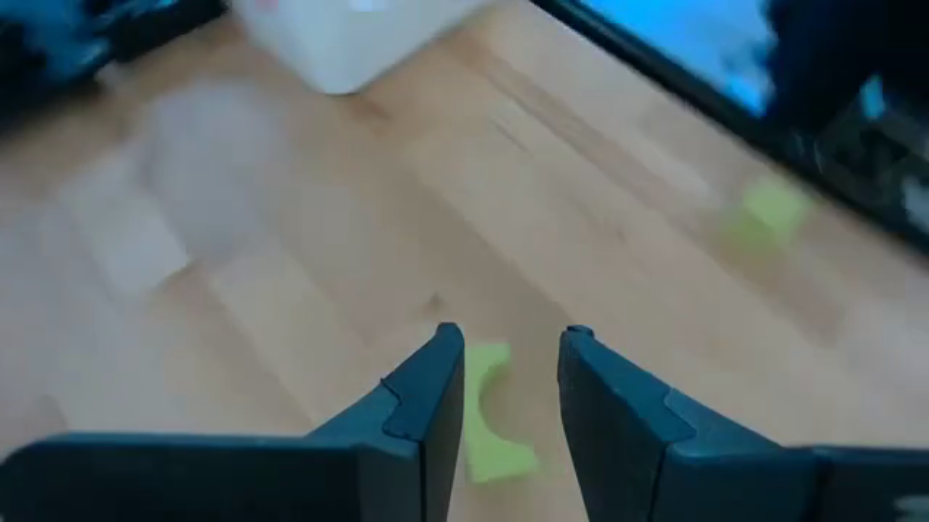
If the end effector travels 20 cm straight along where it's pointed, does it stop short of the light green block at 501,458?
No

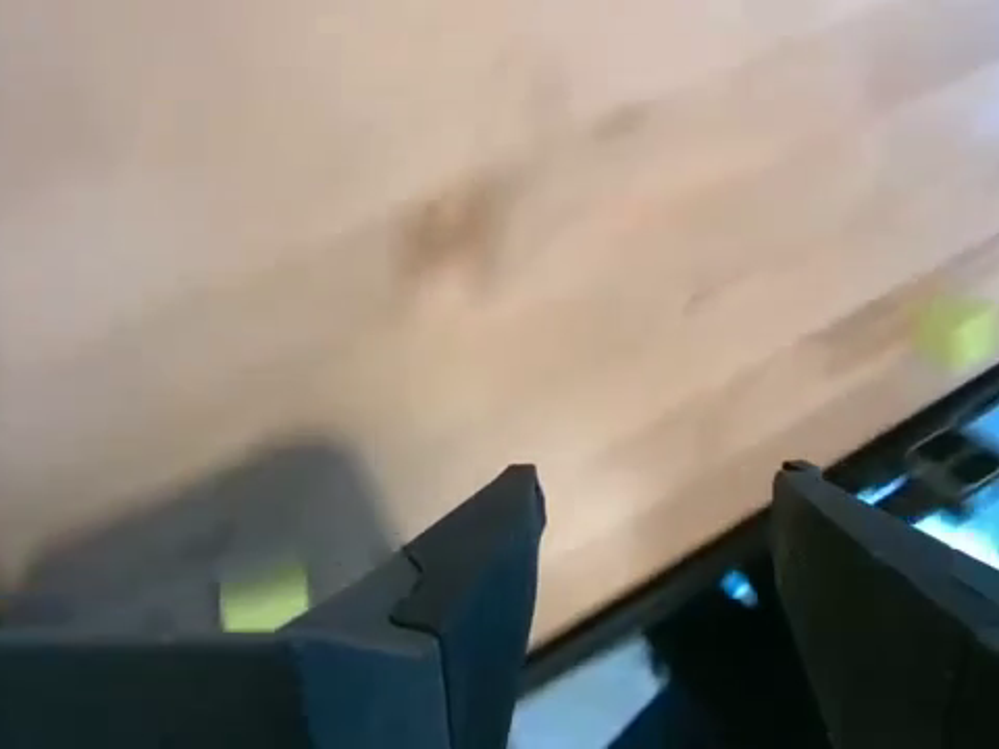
If the end effector travels 5 cm straight along where it's pointed, does it stop short of the light green block at 267,600?
Yes

